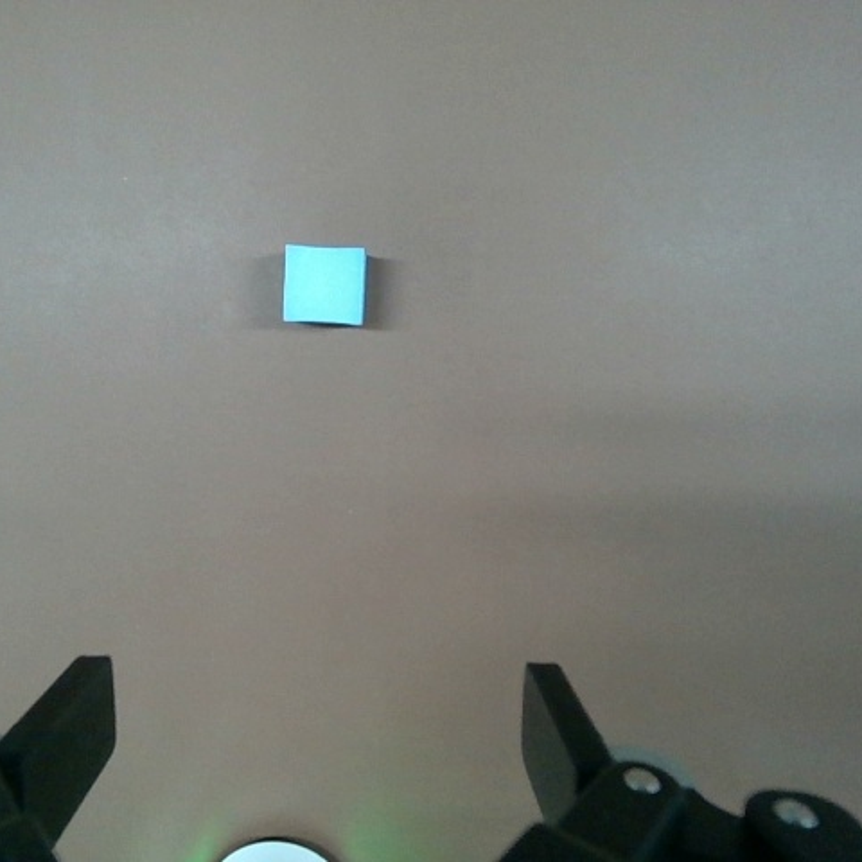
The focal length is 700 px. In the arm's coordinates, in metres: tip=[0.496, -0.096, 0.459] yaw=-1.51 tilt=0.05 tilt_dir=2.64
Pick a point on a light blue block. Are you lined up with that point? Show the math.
Light blue block: at (324, 277)
Spot straight below the gripper: (366, 440)
Offset right in the image: about -0.029 m
Offset up in the image: about 0.138 m
Image right, in the arm's axes = (cos(yaw), sin(yaw)) = (cos(-1.51), sin(-1.51)) = (0.061, -0.998)
Image up, in the arm's axes = (-sin(yaw), cos(yaw)) = (0.998, 0.061)
Move = offset right * image right + offset up * image up = -0.029 * (0.061, -0.998) + 0.138 * (0.998, 0.061) = (0.136, 0.037) m
Target = tip + move = (0.496, -0.096) + (0.136, 0.037) = (0.632, -0.059) m
Distance to move = sqrt(0.136^2 + 0.037^2) = 0.141 m
Lined up (within 0.02 m)? 0.141 >= 0.02, so no
